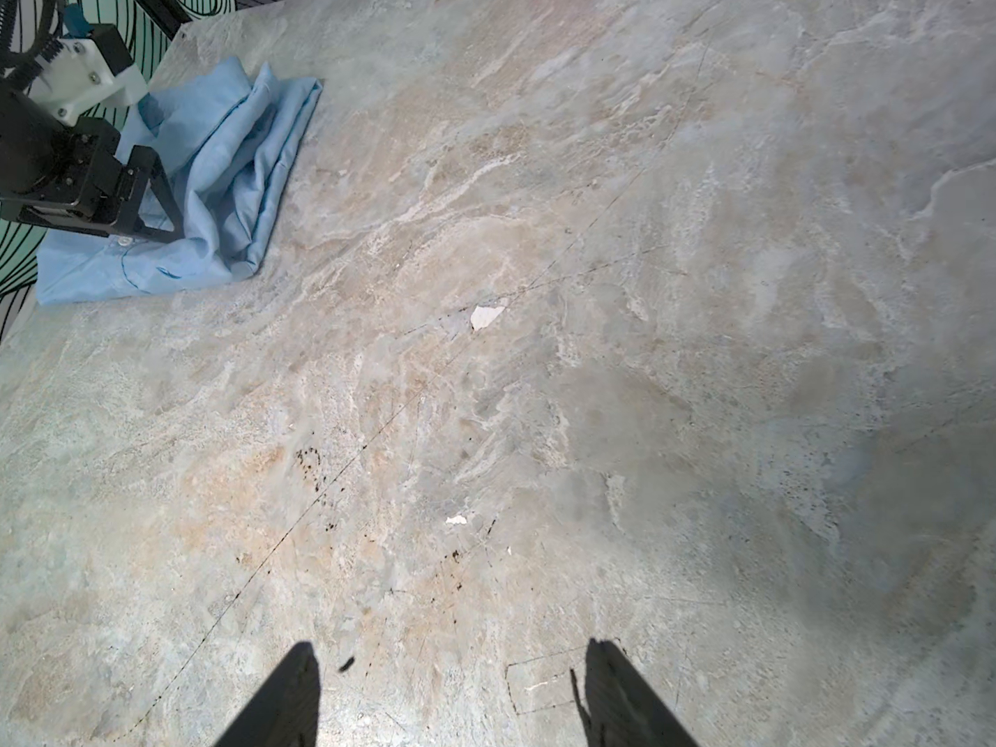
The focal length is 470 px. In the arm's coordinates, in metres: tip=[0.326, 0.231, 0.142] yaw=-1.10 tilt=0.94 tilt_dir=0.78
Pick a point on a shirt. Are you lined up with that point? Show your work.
Shirt: pixel (231, 152)
Going straight down, the gripper lands at: (558, 639)
Gap right in the image: about -0.225 m
Gap up in the image: about 0.338 m
Image right, in the arm's axes = (cos(yaw), sin(yaw)) = (cos(-1.10), sin(-1.10)) = (0.454, -0.891)
Image up, in the arm's axes = (-sin(yaw), cos(yaw)) = (0.891, 0.454)
Move = gap right * image right + gap up * image up = -0.225 * (0.454, -0.891) + 0.338 * (0.891, 0.454) = (0.199, 0.354) m
Target = tip + move = (0.326, 0.231) + (0.199, 0.354) = (0.525, 0.585) m
Distance to move = sqrt(0.199^2 + 0.354^2) = 0.406 m
Lined up (within 0.02 m)? 0.406 >= 0.02, so no
